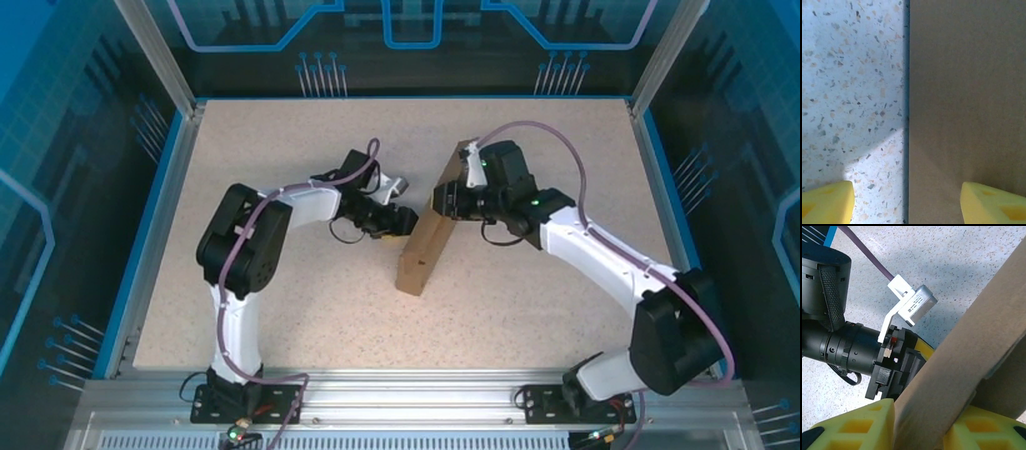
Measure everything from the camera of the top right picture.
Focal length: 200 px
Prompt: The gripper should point straight at the paper box @ (984, 100). How far must it move in each in-plane direction in mm?
Response: Right: 34 mm / up: 41 mm

Prompt: How far in front of the end effector tip, along its axis, is the paper box @ (984, 100) in mm?
Response: 14 mm

